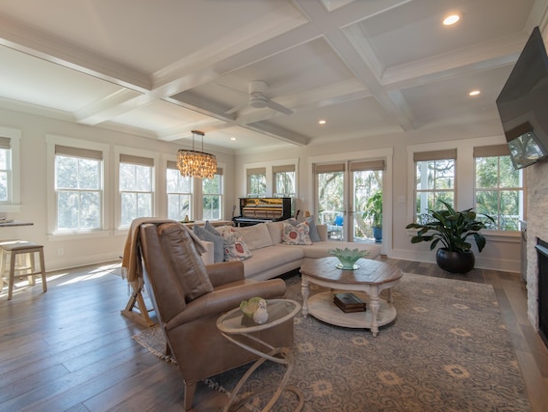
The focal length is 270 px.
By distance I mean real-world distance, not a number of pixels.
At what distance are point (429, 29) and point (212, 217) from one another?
248 inches

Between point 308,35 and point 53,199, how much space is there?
4971mm

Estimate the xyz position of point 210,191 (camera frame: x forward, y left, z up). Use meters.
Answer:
(7.39, 1.71, 0.39)

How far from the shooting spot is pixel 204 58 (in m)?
2.80

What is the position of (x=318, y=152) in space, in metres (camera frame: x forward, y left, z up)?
(6.47, -1.09, 1.29)

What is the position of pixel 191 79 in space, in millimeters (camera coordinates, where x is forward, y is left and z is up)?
(3069, 925, 1420)

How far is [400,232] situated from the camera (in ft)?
17.6

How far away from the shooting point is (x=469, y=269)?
161 inches

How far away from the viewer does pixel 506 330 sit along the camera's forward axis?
7.68ft

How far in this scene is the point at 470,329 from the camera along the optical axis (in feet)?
7.75

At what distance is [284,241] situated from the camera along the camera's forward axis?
4512 mm

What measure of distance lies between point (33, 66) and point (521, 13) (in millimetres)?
4898

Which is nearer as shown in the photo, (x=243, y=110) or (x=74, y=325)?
(x=74, y=325)

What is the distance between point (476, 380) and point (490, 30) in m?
2.88

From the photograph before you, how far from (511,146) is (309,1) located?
2330mm

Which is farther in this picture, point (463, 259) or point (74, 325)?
point (463, 259)

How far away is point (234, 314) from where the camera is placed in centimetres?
160

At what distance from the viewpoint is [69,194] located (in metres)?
5.03

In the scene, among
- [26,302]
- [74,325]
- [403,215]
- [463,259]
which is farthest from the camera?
[403,215]

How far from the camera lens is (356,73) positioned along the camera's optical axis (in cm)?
287

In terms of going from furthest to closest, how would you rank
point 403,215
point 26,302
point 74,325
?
1. point 403,215
2. point 26,302
3. point 74,325

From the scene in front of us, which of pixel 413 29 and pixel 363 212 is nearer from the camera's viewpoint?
pixel 413 29

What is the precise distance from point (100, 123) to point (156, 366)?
15.9ft
